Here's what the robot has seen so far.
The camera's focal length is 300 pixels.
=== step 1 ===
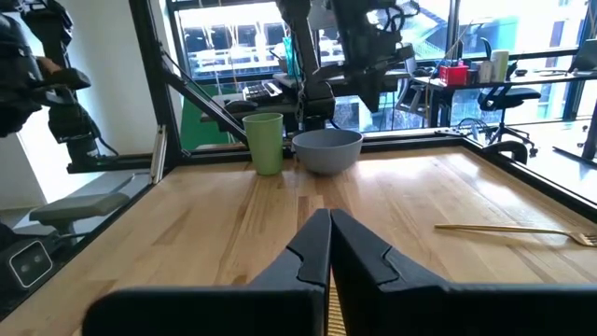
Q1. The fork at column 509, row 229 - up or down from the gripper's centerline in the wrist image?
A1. down

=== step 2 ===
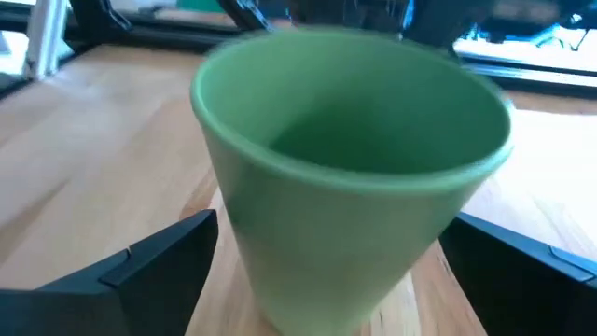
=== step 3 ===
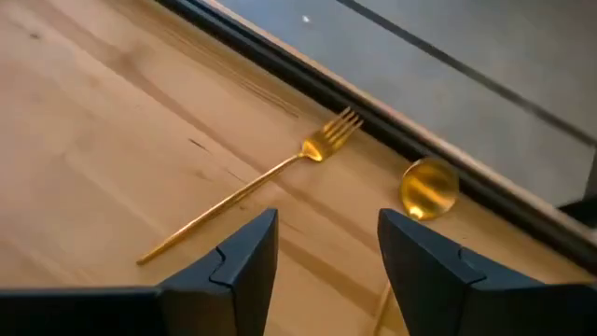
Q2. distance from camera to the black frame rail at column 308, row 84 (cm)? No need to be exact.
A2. 30

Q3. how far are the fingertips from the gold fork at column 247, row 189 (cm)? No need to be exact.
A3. 16

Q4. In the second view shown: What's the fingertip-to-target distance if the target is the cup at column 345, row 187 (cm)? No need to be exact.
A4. 6

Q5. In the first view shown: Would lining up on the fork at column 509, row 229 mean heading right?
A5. Yes.

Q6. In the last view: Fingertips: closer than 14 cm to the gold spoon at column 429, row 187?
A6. No.

